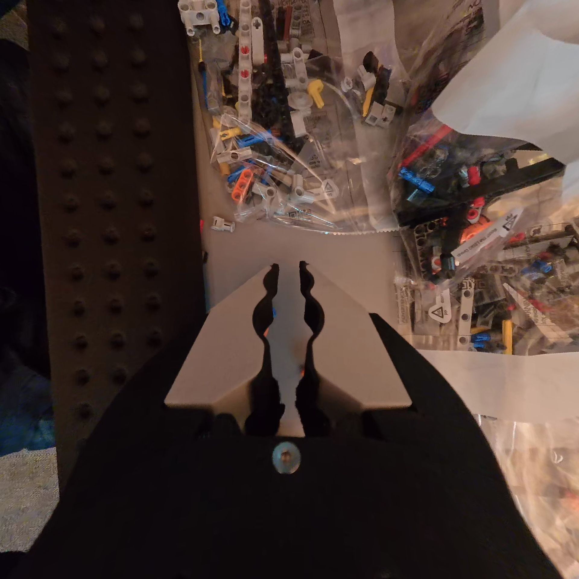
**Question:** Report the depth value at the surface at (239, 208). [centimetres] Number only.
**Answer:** 16.1

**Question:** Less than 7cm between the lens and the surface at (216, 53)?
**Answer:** no

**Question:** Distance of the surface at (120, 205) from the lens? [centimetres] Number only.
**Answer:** 15.1

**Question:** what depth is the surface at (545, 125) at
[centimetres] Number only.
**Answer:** 8.6

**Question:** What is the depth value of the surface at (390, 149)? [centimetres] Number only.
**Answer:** 17.5

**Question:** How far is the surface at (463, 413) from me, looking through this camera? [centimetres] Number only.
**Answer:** 6.2

